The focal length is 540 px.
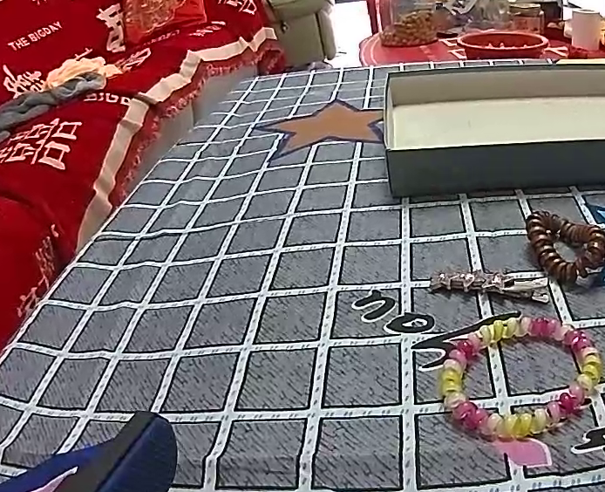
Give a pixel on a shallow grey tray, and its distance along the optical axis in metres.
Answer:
(571, 163), 0.325 metres

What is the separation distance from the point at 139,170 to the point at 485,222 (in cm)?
109.9

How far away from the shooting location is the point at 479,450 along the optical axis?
18.1 centimetres

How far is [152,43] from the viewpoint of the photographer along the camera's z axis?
6.646ft

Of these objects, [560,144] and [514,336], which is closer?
[514,336]

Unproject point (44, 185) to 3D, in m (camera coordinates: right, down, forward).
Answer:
(-0.511, -0.119, 0.970)

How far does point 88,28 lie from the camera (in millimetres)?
1967

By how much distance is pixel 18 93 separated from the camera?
1.52 metres

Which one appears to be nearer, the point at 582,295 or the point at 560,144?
the point at 582,295

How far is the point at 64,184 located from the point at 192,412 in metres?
0.91

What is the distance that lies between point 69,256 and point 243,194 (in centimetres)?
70.1

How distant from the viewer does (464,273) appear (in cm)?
27.3

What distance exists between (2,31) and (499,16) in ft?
5.21

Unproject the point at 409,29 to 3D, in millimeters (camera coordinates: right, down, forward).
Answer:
(261, -567, 1304)

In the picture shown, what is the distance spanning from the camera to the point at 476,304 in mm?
255

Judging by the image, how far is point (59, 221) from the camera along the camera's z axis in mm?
964

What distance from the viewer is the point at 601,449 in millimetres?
168

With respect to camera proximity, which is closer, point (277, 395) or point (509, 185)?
point (277, 395)

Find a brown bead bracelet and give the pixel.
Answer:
(562, 246)
